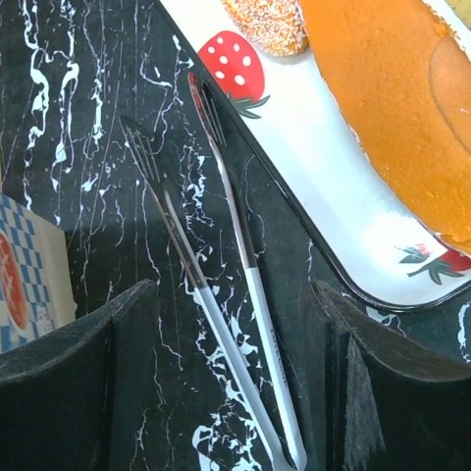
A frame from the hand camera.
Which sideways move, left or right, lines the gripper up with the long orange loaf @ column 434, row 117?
Right

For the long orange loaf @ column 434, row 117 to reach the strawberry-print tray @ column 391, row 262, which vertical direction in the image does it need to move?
Down

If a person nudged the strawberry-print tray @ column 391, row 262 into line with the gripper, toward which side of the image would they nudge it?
Left

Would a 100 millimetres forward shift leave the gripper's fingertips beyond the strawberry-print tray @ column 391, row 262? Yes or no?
Yes

